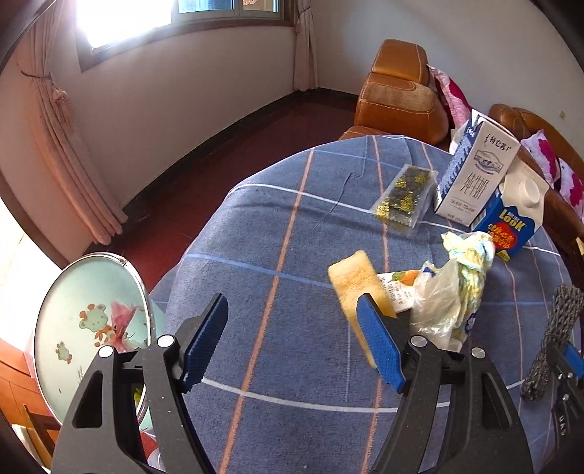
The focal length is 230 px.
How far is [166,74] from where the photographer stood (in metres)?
0.790

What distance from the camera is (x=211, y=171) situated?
1.285 m

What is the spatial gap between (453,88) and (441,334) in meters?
1.333

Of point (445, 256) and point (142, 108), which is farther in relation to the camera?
point (142, 108)

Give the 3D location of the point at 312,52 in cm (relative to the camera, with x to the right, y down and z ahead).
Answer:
(19.6, -183.4, 163.8)

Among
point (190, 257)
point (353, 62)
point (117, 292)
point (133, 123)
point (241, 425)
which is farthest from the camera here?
point (353, 62)

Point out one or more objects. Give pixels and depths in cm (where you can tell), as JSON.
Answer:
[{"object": "tall white milk carton", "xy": [475, 179], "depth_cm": 17.3}, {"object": "pale green trash bin", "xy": [73, 321]}, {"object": "crumpled plastic bag", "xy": [453, 288], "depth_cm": 11.8}, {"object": "yellow sponge", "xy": [358, 281], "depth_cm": 14.6}, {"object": "shorter blue carton", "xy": [511, 222]}, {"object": "small printed wrapper", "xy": [398, 284], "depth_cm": 15.5}]

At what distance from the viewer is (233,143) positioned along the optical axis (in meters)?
1.494

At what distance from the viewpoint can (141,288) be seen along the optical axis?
17.1 centimetres

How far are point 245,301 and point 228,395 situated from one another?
0.230 ft

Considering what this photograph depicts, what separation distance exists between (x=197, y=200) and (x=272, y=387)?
1161 millimetres

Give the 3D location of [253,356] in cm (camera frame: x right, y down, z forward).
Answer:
(-2.6, 7.8, 13.4)

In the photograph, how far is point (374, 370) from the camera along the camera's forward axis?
133 millimetres

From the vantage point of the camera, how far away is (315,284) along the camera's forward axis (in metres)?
0.172

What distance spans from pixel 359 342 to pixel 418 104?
99.8 cm

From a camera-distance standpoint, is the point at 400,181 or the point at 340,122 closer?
the point at 400,181

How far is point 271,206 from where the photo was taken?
0.694ft

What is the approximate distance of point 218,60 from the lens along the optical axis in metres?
1.032
